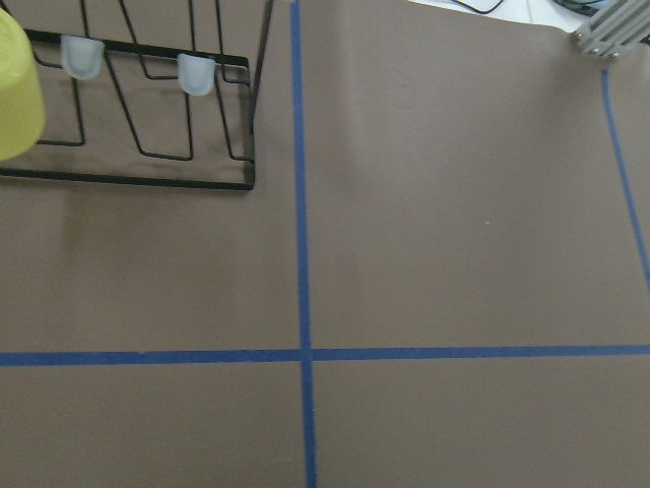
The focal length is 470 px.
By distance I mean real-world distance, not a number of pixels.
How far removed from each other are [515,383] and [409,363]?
0.363 feet

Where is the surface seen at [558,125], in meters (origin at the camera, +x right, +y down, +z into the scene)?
(0.274, -0.142, 0.555)

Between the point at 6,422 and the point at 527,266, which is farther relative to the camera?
the point at 527,266

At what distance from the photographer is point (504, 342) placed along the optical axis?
1.516ft

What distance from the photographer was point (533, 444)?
442 mm

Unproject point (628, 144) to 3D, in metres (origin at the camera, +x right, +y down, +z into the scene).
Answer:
(0.372, -0.124, 0.577)

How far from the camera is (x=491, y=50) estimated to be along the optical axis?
1.833ft

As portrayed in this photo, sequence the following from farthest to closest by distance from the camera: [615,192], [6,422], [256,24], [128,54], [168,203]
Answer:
[615,192]
[256,24]
[128,54]
[168,203]
[6,422]

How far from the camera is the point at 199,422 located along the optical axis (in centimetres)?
37.4

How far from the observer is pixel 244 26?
479mm

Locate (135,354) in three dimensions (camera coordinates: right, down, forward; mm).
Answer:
(-151, 86, 375)

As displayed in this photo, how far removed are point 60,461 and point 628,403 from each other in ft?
1.713

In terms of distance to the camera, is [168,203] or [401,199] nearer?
[168,203]

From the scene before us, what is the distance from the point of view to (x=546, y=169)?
53.3 centimetres

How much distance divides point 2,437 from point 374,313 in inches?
11.99

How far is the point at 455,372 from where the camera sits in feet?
1.447

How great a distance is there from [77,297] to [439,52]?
0.449 m

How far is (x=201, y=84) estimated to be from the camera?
0.280 meters

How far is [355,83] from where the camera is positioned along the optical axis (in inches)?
19.55

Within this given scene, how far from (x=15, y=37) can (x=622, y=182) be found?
60.3 cm

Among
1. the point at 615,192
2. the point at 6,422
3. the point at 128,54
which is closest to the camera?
the point at 6,422

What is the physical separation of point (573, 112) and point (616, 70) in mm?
110

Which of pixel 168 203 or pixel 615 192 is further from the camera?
pixel 615 192
